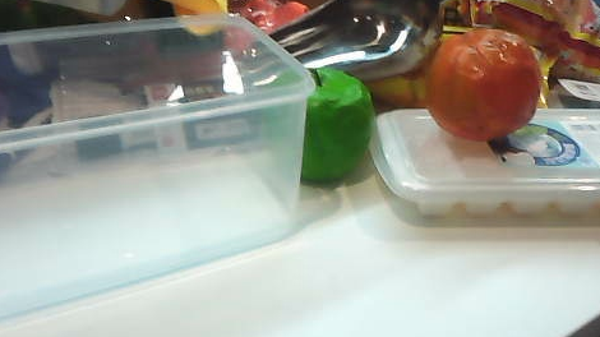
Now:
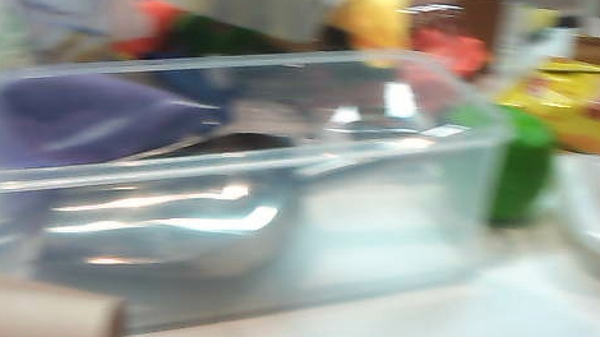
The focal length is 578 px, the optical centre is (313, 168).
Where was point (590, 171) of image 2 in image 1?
[404, 124]
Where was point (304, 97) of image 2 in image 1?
[126, 75]
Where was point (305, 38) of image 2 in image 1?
[118, 10]
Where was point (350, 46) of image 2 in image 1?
[172, 16]
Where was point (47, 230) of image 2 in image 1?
out of view
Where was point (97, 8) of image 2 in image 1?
out of view
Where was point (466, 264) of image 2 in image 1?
[293, 224]
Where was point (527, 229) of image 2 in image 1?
[353, 185]
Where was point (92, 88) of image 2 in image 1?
out of view
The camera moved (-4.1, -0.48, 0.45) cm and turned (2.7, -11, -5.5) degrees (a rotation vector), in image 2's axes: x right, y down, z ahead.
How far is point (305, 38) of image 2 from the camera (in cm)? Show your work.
Same point in image 1: (118, 10)
Lens distortion: small
Corrected for the turn = (118, 10) rotated by (-2.7, 11, 5.5) degrees = (250, 33)
Shift in x = 250 − 305 = -55 px
Pixels from centre = 250 − 313 = -63 px
Depth = (focal length × move right − pixels from centre × move ahead) ÷ shift = (578 × (-4.1) − (-63) × 0.45) ÷ (-55) = (-2369.8 − (-28.35)) ÷ (-55) = -2341.45 ÷ (-55) = 42.6 cm
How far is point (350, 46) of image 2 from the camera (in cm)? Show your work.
Same point in image 1: (172, 16)
Lens distortion: small
Corrected for the turn = (172, 16) rotated by (-2.7, 11, 5.5) degrees = (300, 41)
Shift in x = 300 − 350 = -50 px
Pixels from centre = 300 − 313 = -13 px
Depth = (focal length × move right − pixels from centre × move ahead) ÷ shift = (578 × (-4.1) − (-13) × 0.45) ÷ (-50) = (-2369.8 − (-5.85)) ÷ (-50) = -2363.95 ÷ (-50) = 47.3 cm
